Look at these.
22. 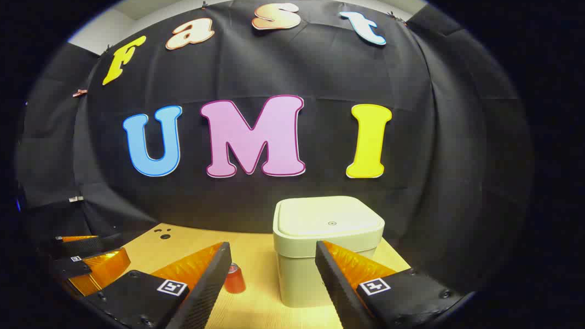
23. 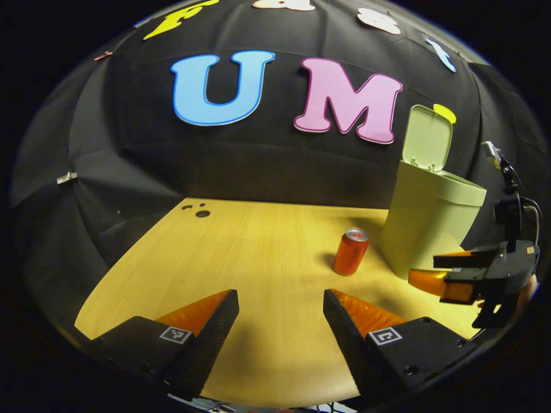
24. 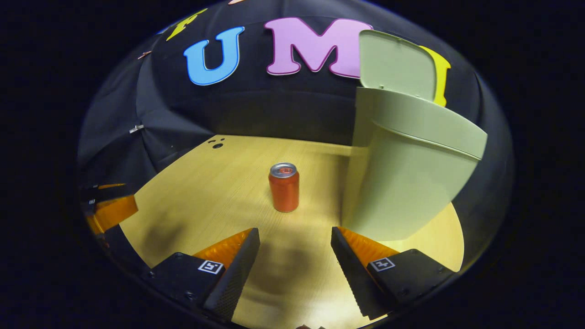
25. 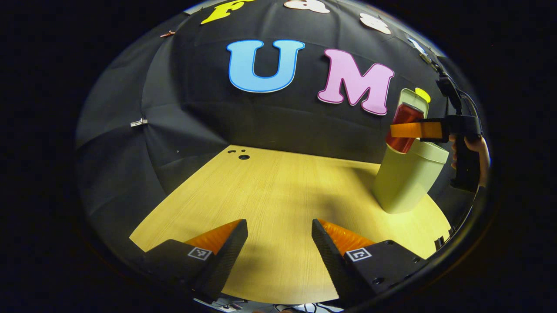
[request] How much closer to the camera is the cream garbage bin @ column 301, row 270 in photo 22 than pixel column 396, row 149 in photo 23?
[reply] 28.5 cm
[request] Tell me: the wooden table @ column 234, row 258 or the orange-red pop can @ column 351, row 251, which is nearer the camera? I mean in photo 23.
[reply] the orange-red pop can
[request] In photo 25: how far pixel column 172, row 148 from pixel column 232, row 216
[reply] 57.0 cm
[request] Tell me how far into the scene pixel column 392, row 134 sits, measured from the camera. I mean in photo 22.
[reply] 57.7 cm
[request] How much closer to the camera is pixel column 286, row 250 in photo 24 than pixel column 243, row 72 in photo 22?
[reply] 26.6 cm
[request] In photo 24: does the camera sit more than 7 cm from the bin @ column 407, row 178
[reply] yep
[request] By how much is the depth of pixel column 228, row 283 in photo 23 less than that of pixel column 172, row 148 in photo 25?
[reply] 23.3 cm
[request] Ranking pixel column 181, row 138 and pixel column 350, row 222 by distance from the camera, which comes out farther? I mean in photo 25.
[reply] pixel column 181, row 138
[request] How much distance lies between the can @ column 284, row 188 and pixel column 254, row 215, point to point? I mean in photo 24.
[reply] 11.4 cm
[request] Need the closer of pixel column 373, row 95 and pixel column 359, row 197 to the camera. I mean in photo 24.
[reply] pixel column 373, row 95
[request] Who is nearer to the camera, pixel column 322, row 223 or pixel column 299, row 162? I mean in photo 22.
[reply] pixel column 322, row 223
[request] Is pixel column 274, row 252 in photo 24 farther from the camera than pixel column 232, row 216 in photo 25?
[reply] nope
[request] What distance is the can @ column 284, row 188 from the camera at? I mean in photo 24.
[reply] 28.3 cm
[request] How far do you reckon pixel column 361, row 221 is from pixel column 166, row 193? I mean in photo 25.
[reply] 92.1 cm
